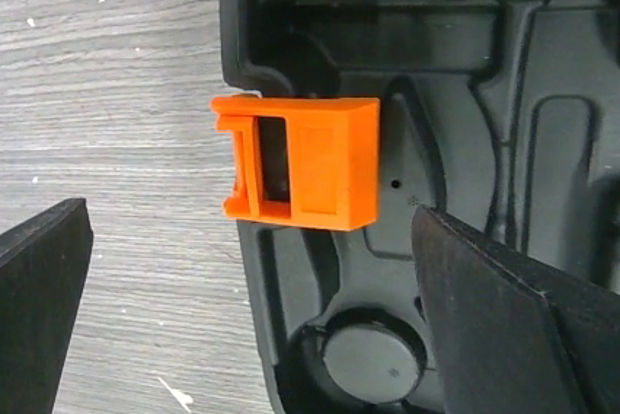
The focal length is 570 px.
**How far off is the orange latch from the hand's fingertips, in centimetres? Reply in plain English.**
Straight-line range from the fingertips to the orange latch: 2.0 cm.

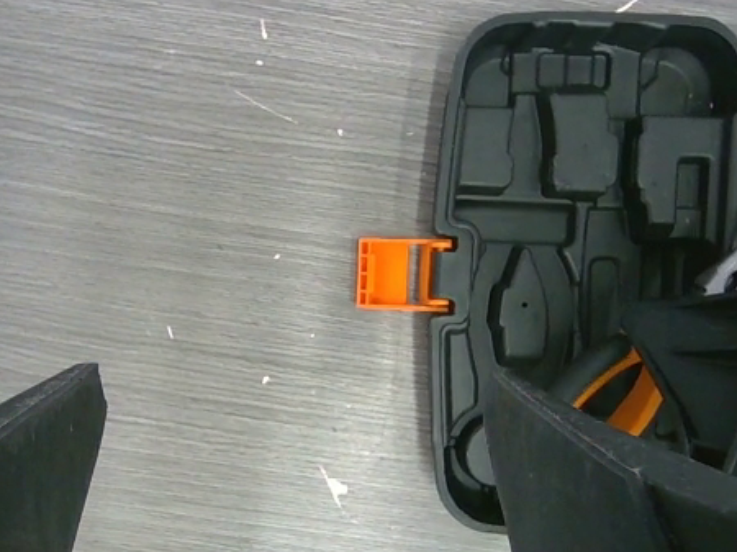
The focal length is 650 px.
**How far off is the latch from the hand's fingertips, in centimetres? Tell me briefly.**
Straight-line range from the fingertips to the latch: 18.8 cm.

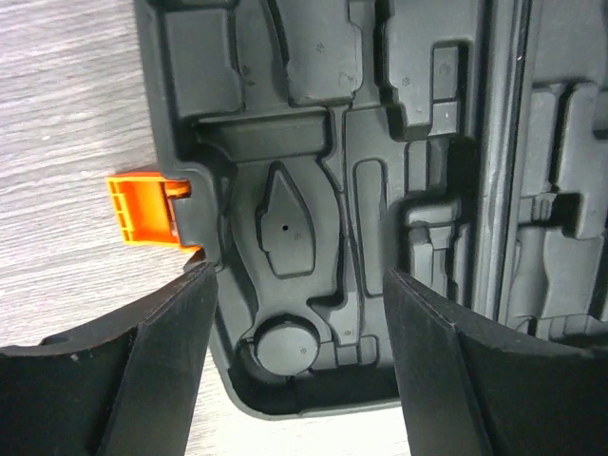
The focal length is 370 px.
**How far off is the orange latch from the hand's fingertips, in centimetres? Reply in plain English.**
Straight-line range from the fingertips to the orange latch: 9.4 cm.

